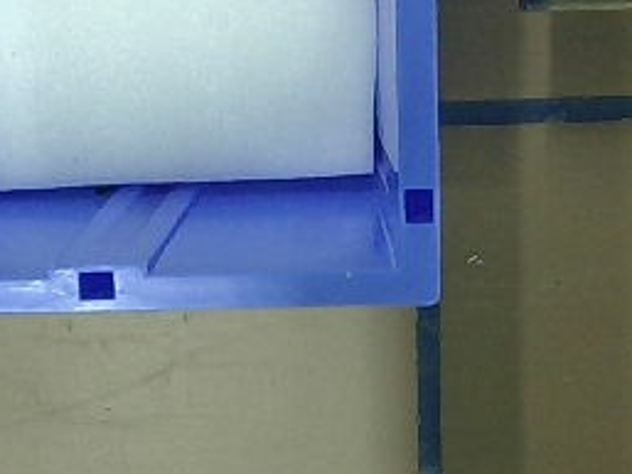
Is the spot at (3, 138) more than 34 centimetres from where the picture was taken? Yes.
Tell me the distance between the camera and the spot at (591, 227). 46.9 centimetres.
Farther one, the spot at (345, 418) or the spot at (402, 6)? The spot at (345, 418).
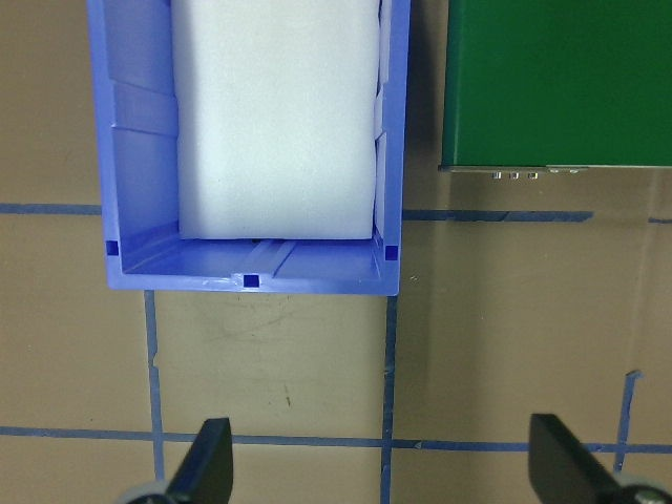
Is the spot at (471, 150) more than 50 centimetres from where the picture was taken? No.
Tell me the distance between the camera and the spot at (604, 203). 44.8 centimetres.
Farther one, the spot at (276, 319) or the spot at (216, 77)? The spot at (276, 319).
